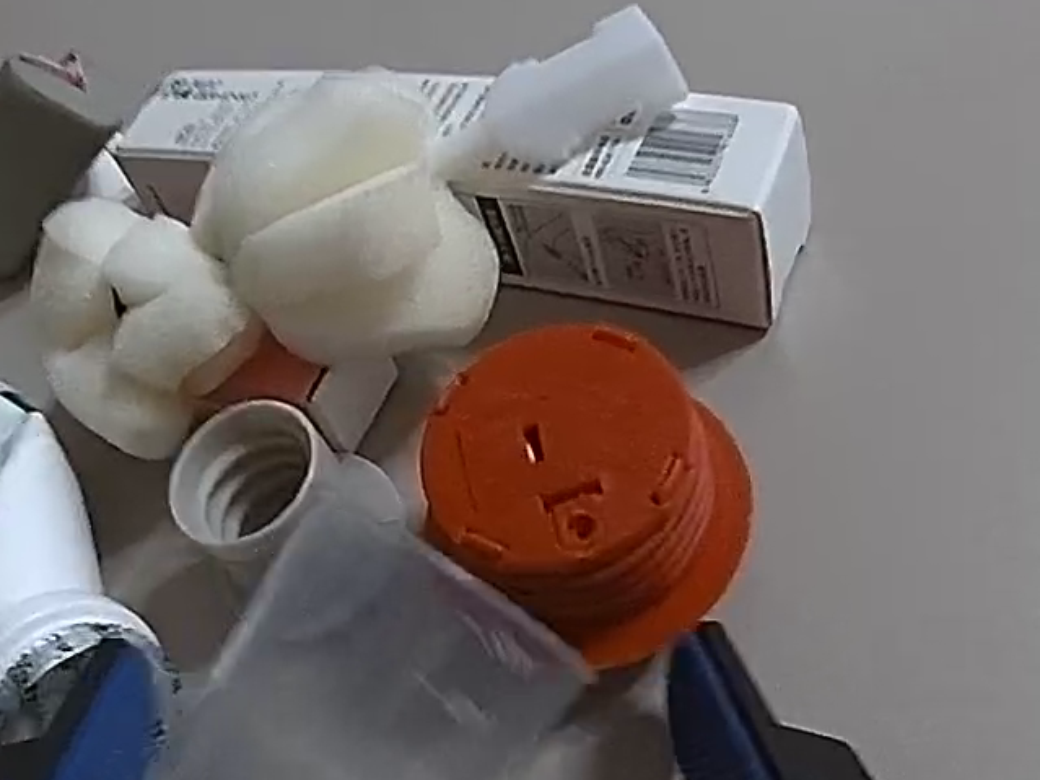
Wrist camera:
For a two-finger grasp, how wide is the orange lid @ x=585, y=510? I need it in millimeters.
44 mm
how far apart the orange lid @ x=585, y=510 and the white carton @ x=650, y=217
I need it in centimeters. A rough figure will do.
6 cm
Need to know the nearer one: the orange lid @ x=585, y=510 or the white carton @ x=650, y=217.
The orange lid
